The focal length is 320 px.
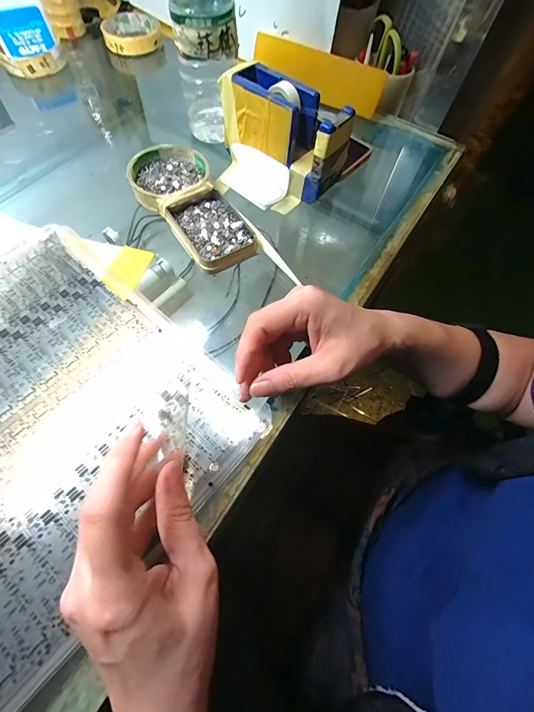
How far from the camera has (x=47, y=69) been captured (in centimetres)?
44.0

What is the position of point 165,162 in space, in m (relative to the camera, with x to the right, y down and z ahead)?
(-0.113, -0.216, 0.355)

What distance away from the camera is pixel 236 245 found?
1.010 feet

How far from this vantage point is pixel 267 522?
1.879 ft

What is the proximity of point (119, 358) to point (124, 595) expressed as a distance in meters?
0.17

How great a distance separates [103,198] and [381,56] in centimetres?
51.4

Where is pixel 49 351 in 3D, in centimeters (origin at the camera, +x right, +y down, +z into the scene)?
(-17.5, -0.4, 25.5)

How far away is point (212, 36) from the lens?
303mm

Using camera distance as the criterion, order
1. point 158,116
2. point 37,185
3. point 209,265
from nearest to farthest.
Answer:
point 209,265
point 37,185
point 158,116

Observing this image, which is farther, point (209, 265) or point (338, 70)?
point (338, 70)

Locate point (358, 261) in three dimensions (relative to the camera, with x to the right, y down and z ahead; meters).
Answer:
(0.162, -0.168, 0.560)

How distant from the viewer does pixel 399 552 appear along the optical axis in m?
0.34

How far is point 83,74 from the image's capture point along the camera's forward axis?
20.99 inches

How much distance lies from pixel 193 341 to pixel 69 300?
117 millimetres

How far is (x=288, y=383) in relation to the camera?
21.8 cm

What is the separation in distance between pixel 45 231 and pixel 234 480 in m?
0.30

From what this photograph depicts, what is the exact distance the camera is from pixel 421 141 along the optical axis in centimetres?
43.5

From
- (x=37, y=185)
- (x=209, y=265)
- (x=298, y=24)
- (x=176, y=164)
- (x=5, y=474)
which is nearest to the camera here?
(x=5, y=474)

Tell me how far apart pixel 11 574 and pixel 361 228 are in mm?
623

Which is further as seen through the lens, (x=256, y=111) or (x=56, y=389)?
(x=256, y=111)

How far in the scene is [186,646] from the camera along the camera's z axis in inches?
5.68

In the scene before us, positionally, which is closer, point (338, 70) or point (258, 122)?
point (258, 122)

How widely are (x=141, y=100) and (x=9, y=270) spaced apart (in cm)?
61.1
